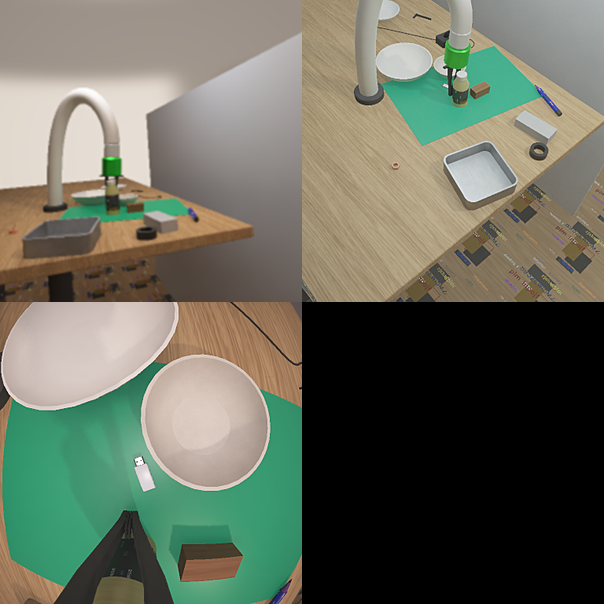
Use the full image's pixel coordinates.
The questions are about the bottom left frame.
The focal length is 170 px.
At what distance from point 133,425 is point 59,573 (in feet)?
0.674

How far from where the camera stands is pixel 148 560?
7.3 centimetres

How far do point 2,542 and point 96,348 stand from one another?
0.297 m

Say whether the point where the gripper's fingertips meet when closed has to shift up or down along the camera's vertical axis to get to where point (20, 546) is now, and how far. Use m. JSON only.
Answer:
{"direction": "down", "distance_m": 0.070}

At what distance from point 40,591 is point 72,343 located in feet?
1.145

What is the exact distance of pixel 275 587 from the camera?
0.147 m

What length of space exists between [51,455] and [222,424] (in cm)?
16.9

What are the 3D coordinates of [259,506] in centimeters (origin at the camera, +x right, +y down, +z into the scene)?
(11.7, 5.7, 14.6)

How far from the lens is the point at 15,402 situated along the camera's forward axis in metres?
0.149

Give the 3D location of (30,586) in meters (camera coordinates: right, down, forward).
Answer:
(-0.188, 0.214, 0.155)

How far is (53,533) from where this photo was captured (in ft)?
0.493

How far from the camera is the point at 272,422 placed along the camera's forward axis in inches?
5.70

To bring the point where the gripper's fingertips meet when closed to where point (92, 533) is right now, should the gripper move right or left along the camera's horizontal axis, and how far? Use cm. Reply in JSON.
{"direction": "left", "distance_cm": 4.0}

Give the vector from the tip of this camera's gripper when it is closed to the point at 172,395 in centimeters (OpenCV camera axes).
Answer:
(3.7, -10.6, -1.0)

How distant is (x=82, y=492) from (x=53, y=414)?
86 mm

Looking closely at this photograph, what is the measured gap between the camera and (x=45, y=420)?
0.488 ft

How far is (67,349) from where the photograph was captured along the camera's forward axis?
0.470ft

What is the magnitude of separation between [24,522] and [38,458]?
0.288 feet

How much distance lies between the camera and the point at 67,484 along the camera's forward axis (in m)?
0.149

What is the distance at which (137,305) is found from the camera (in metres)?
0.130

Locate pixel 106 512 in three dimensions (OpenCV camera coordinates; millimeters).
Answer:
(-42, 57, 149)
